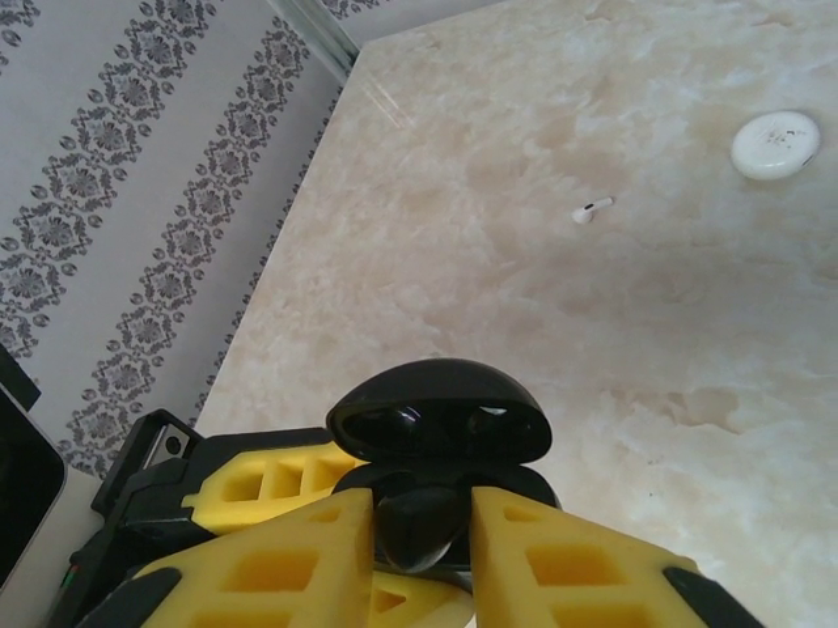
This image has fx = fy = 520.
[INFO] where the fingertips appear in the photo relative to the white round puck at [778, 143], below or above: below
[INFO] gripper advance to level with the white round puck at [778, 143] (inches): 11.2
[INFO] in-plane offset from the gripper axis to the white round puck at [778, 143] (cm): right by 23.9 and up by 3.1
